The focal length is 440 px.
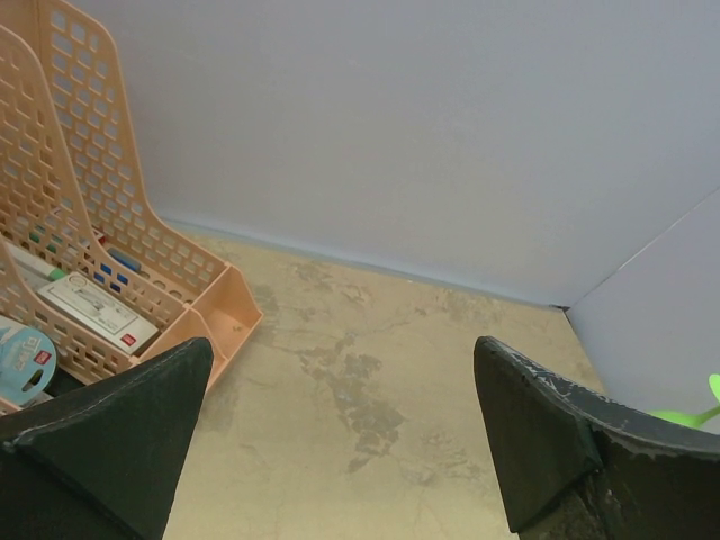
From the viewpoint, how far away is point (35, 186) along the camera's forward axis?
1.400 ft

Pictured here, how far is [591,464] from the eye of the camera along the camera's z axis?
7.3 cm

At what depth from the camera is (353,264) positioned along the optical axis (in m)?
0.761

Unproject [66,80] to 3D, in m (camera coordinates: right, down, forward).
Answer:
(-0.300, -0.194, 0.435)

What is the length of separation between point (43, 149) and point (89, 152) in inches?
3.73

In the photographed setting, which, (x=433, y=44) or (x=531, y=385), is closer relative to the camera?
(x=531, y=385)

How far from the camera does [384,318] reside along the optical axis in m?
0.705

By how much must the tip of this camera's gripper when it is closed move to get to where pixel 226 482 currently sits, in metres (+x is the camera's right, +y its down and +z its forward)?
(-0.135, 0.190, 0.300)

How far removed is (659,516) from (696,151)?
0.869 meters

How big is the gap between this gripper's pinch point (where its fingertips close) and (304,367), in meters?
0.449

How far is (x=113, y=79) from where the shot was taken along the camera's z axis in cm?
42.0

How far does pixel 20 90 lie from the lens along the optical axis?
36.0cm

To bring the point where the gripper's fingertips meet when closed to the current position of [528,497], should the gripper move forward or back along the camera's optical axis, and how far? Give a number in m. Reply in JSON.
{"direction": "back", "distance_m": 0.048}

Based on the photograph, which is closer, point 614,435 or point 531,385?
point 614,435

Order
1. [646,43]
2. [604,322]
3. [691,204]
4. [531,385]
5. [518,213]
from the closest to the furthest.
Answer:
[531,385] < [646,43] < [518,213] < [691,204] < [604,322]

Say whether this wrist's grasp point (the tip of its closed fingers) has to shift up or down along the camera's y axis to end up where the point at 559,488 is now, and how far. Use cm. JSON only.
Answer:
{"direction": "down", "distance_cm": 1.7}

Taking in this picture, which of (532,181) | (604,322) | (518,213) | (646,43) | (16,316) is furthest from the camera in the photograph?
(604,322)

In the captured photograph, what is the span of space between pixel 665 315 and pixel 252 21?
86.1 cm

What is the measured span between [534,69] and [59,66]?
21.70 inches

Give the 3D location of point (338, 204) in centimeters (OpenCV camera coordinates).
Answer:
(-4.3, -11.0, 69.1)

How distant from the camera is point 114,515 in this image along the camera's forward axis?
9.0 centimetres

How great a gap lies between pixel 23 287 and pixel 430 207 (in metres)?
0.547

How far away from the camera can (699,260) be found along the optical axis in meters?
0.795

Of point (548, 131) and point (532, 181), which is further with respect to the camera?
point (532, 181)

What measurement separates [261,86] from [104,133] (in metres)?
0.187

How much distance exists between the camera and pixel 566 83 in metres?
0.596

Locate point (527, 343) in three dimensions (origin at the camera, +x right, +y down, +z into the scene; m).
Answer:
(0.308, 0.133, 0.832)
